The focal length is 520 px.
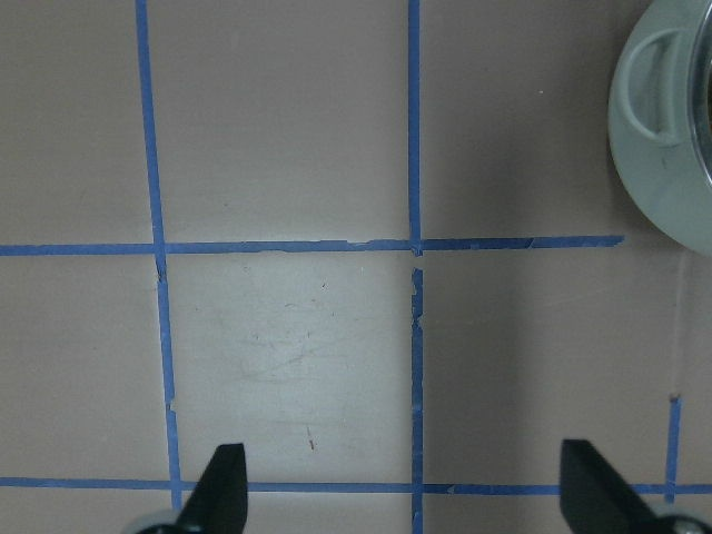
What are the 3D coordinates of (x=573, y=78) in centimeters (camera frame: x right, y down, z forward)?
(18.3, -16.3, 43.9)

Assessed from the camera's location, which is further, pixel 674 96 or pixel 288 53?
pixel 288 53

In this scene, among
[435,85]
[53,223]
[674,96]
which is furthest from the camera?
[53,223]

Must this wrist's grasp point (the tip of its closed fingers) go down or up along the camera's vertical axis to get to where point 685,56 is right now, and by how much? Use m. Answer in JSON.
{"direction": "up", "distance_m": 0.188}

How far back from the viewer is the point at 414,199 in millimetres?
461

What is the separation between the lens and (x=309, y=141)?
18.03 inches

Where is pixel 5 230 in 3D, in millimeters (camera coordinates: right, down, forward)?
(-333, -36, 484)

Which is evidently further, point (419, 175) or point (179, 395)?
point (179, 395)

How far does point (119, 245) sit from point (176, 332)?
0.316 ft

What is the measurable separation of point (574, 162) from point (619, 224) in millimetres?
67

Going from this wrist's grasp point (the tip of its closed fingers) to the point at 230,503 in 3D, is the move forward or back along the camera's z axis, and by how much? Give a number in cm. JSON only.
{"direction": "back", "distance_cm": 3.1}

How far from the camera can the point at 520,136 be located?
44.8 centimetres

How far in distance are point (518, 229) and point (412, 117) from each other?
13.7 cm

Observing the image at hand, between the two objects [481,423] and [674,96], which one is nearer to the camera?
[674,96]

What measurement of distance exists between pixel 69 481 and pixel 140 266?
23.6 cm

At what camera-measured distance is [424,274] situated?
0.47 metres

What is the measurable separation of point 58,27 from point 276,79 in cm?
20.0

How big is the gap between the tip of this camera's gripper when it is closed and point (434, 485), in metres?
0.38

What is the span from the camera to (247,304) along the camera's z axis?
48.2 centimetres

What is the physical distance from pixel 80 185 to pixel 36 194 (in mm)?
44

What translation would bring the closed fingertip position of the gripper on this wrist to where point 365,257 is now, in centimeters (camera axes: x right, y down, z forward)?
(-0.7, -6.8, 31.0)

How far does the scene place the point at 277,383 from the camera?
0.49m

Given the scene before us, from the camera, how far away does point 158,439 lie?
50.6 cm

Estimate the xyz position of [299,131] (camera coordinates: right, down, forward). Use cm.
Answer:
(-5.2, -12.2, 45.7)

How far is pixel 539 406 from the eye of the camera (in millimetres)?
482

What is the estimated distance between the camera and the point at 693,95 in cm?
31.2

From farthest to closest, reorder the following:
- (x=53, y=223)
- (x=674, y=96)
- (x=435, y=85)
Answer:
(x=53, y=223) → (x=435, y=85) → (x=674, y=96)
